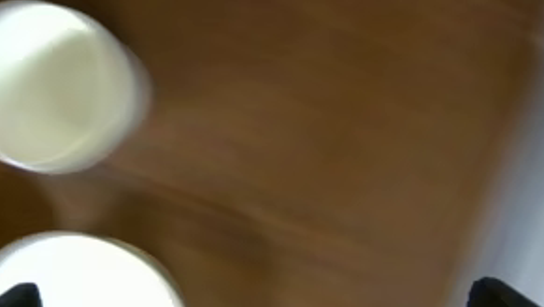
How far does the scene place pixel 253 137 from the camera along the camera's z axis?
356 mm

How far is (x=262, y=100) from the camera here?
354 mm

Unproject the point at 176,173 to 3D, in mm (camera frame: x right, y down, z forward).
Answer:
(-56, 11, 361)

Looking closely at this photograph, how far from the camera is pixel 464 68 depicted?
34.7 cm

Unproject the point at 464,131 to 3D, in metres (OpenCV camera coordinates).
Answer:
(0.110, -0.013, 0.350)

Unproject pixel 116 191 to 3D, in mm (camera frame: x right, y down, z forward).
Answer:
(-92, 22, 363)

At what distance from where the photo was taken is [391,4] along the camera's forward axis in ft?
1.136

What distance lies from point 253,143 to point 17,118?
129 mm

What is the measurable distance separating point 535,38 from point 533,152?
0.065 metres

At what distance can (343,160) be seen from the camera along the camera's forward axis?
355 mm

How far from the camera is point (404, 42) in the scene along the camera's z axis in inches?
13.68

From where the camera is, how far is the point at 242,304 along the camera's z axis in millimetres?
365

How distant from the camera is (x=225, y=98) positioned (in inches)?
14.00

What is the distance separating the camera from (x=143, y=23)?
0.355 m

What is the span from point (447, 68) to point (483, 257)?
110mm

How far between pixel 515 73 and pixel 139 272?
0.236 m

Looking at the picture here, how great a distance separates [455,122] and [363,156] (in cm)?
5.6

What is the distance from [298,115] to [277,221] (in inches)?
2.49
